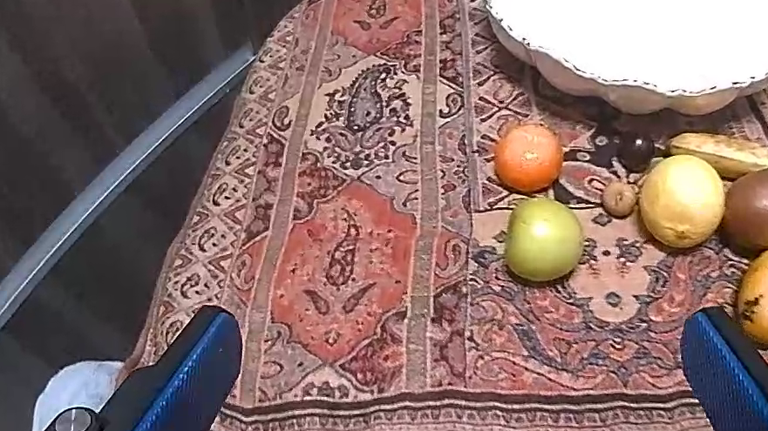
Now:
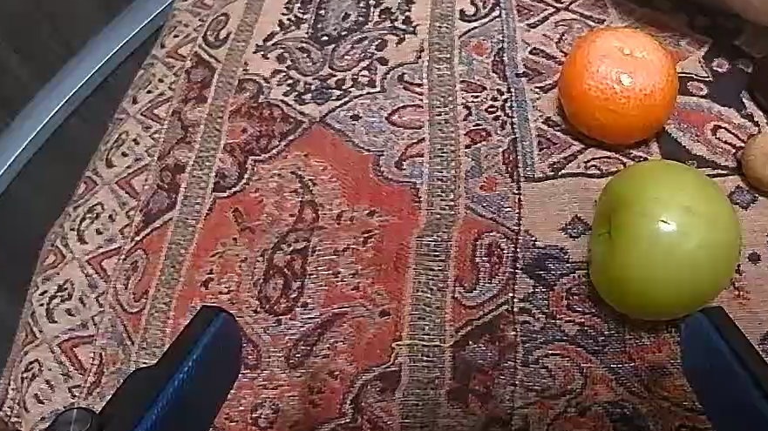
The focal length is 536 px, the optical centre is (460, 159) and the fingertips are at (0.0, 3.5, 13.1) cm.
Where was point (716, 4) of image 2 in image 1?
[601, 100]
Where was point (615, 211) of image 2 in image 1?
[513, 227]
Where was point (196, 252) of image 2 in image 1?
[285, 254]
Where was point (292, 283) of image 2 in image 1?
[346, 268]
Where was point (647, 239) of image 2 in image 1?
[529, 242]
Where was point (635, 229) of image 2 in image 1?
[523, 237]
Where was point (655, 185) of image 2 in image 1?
[533, 215]
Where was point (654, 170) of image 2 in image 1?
[534, 206]
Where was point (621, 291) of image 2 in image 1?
[518, 268]
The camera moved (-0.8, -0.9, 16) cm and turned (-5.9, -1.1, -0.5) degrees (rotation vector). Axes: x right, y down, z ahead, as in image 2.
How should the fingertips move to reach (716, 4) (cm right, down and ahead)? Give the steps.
In image 1: (601, 100)
Lens distortion: too large to triangulate
Estimated depth: about 23.2 cm
Right of the camera: about 12.5 cm
Down from the camera: about -7.5 cm
From the fingertips = (right, down, depth) - fingertips = (12.5, -7.5, 23.2) - (0.0, 3.5, 13.1) = (12.5, -11.0, 10.1) cm
Between the fingers? no
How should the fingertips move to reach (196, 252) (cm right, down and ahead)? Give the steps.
In image 1: (285, 254)
Lens distortion: too large to triangulate
Estimated depth: about 18.8 cm
Right of the camera: about -10.2 cm
Down from the camera: about 3.6 cm
From the fingertips = (right, down, depth) - fingertips = (-10.2, 3.6, 18.8) - (0.0, 3.5, 13.1) = (-10.2, 0.1, 5.7) cm
Between the fingers? no
